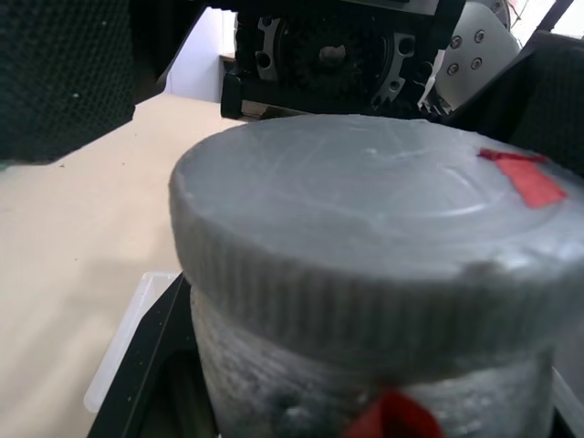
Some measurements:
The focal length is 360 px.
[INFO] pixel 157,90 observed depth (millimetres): 90
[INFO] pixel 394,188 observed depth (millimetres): 65
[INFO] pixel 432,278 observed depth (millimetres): 48
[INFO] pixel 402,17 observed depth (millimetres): 101
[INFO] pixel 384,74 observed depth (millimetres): 111
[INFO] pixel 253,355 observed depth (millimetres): 62
